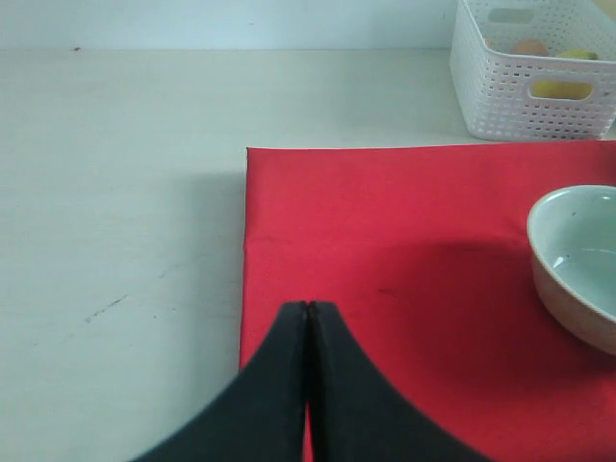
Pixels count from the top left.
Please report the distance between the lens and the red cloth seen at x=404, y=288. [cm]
31.2 cm, roughly.
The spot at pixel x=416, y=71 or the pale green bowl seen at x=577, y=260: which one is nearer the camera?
I'd say the pale green bowl seen at x=577, y=260.
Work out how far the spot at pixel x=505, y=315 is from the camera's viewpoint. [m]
It's 0.296 m away.
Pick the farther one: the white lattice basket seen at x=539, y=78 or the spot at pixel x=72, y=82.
Probably the spot at pixel x=72, y=82.
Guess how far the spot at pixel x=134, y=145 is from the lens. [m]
0.459 m, roughly.
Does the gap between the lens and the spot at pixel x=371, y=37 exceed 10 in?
Yes
